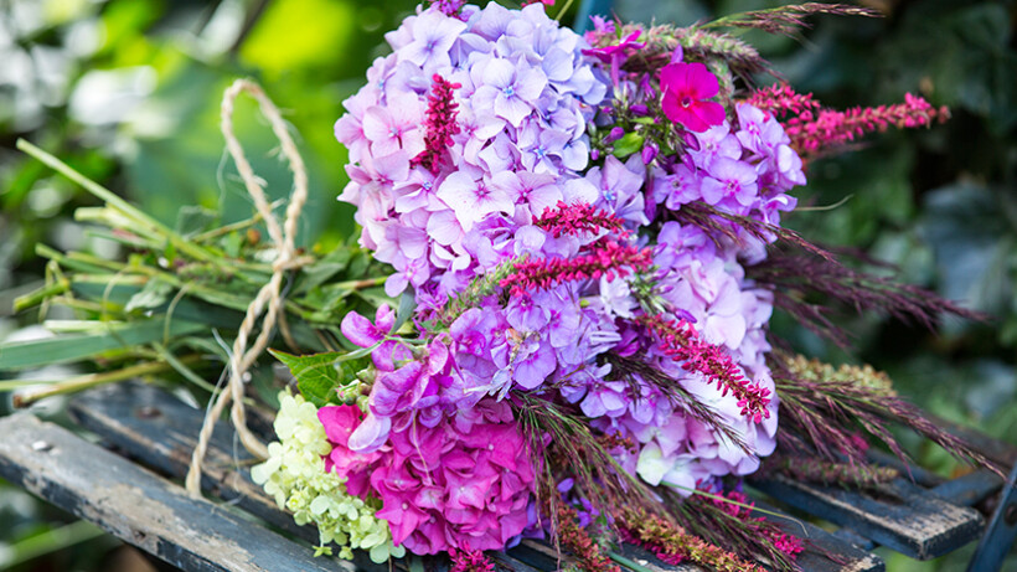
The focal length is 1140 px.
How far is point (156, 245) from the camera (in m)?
0.92
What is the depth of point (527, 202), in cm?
69.7
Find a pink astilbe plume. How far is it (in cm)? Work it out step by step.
Location: (835, 122)
Edge pixels: (748, 99), (949, 117)
Span in the image = sqrt((949 - 748)^2 + (117 - 99)^2) = 202 px
Physical span ≈ 13.8 cm
Depth = focal length * physical span / span in the image = 1140 * 13.8 / 202 = 77.9 cm
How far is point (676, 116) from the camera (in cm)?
69.0
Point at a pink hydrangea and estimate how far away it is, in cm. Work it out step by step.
Location: (457, 482)
Edge pixels: (377, 514), (528, 452)
Span in the image = sqrt((528 - 377)^2 + (514 - 452)^2) = 163 px
Physical span ≈ 10.1 cm
Depth = focal length * physical span / span in the image = 1140 * 10.1 / 163 = 70.6 cm
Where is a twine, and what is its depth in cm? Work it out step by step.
Location: (272, 288)
Edge pixels: (197, 493), (268, 98)
Span in the image = sqrt((268 - 197)^2 + (493 - 98)^2) = 401 px
Physical span ≈ 29.8 cm
Depth = focal length * physical span / span in the image = 1140 * 29.8 / 401 = 84.7 cm
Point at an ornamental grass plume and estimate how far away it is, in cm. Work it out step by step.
Location: (842, 290)
Edge pixels: (746, 271), (981, 318)
Span in the image = sqrt((981 - 746)^2 + (318 - 271)^2) = 240 px
Physical span ≈ 17.4 cm
Depth = focal length * physical span / span in the image = 1140 * 17.4 / 240 = 82.7 cm
